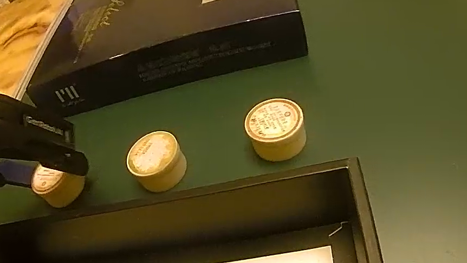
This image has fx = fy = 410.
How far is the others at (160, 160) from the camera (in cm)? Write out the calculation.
True span ≈ 4.1 cm
Edges: (131, 175), (181, 150)
Apparent span = √((181 − 131)² + (175 − 150)²) = 56 px
Depth = focal length × true span ÷ apparent span = 410 × 4.1 ÷ 56 = 30.0 cm
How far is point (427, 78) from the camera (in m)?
0.317
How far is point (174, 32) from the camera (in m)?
0.333
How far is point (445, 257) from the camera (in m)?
0.232
